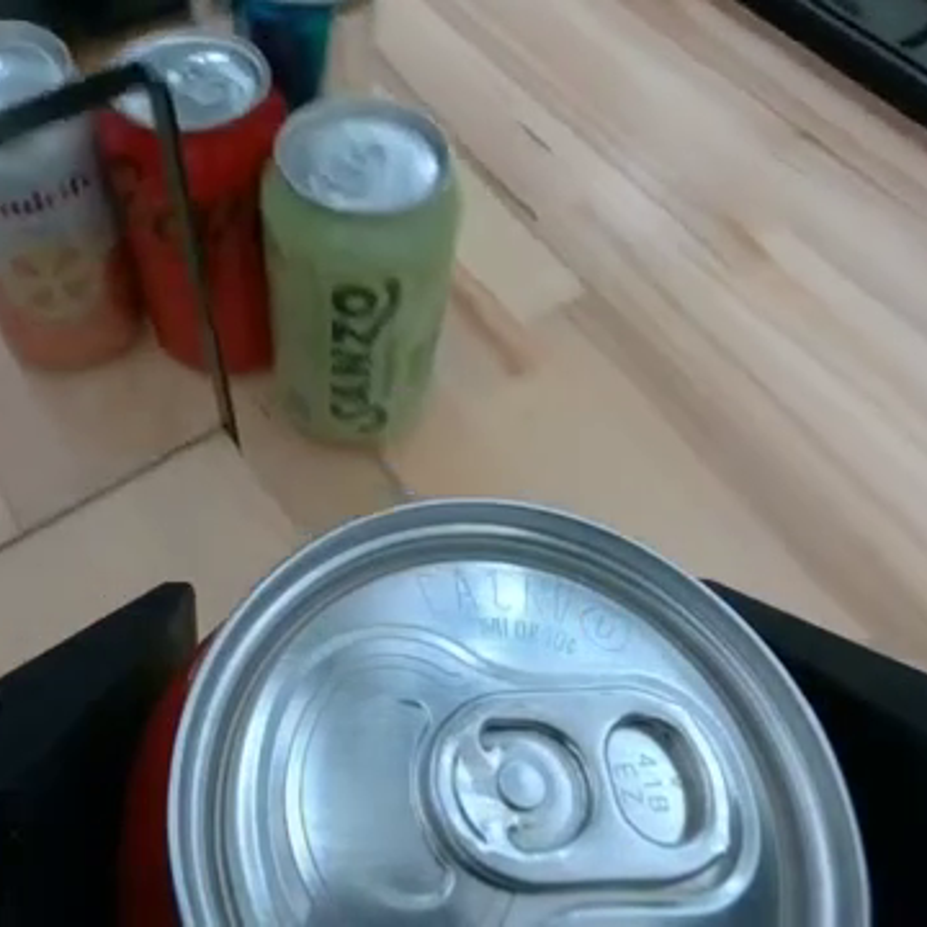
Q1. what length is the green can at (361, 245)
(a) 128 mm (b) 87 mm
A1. (a)

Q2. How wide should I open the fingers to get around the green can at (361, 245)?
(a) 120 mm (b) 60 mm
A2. (b)

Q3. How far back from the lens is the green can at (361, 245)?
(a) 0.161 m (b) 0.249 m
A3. (b)

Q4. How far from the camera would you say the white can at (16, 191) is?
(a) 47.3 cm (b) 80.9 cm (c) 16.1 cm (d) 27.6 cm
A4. (d)

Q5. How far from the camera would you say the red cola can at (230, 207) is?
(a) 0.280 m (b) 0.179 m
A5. (a)

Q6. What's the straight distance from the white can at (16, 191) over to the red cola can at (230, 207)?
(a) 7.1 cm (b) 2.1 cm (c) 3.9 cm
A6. (a)

